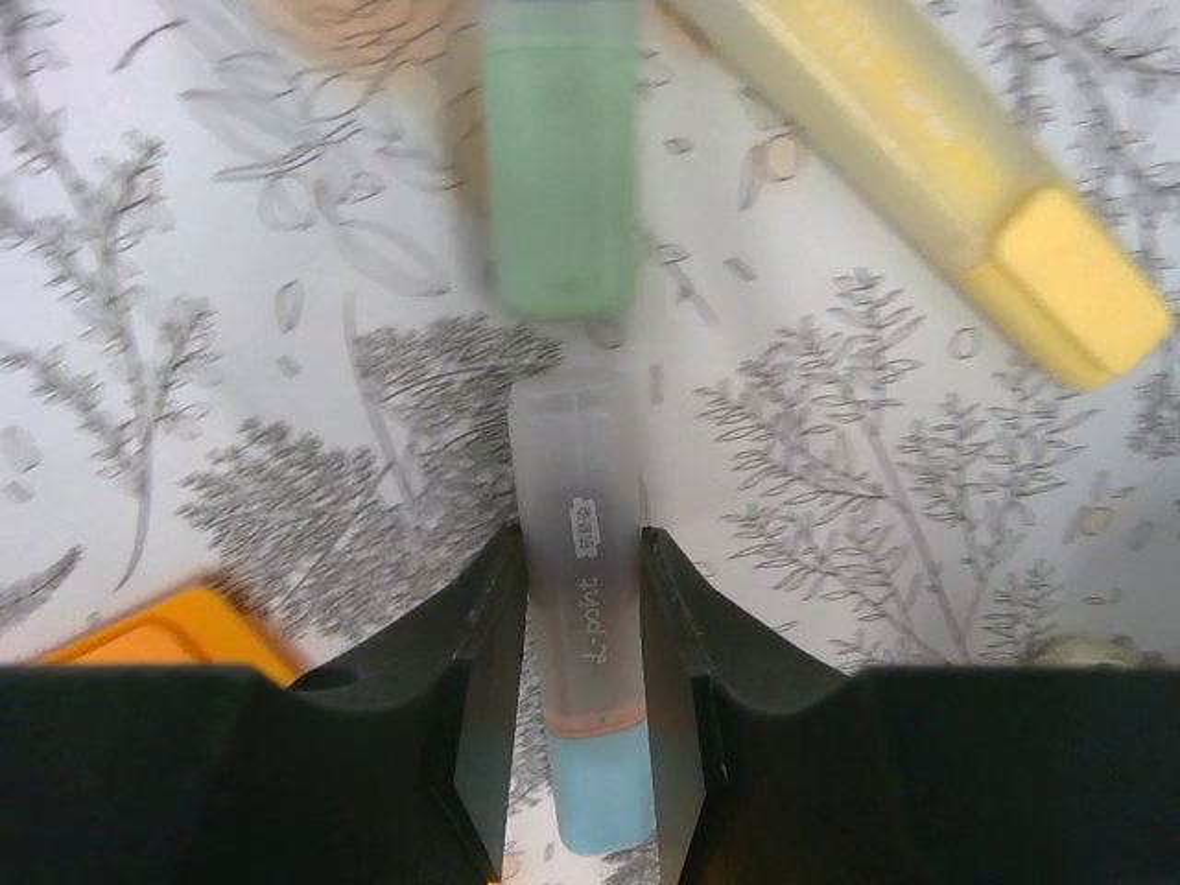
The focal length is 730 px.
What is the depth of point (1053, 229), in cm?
12.0
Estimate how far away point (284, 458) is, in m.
0.14
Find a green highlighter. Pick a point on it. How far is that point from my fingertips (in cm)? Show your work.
Where the fingertips would meet: pixel (584, 544), depth ~ 14.9 cm
Green highlighter: pixel (557, 166), depth ~ 10.8 cm
Ahead = object depth - fingertip depth = 10.8 - 14.9 = -4.1 cm
Right of the fingertips ~ -0.4 cm
Down from the fingertips ~ -6.1 cm
Distance = sqrt(ahead**2 + right**2 + down**2) = sqrt((-4.1)**2 + (-0.4)**2 + (-6.1)**2) = 7.4 cm
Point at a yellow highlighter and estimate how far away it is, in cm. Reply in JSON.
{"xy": [941, 150], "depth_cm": 11.6}
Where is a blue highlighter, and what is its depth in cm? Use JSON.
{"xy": [581, 611], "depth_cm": 14.5}
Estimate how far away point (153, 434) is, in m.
0.14
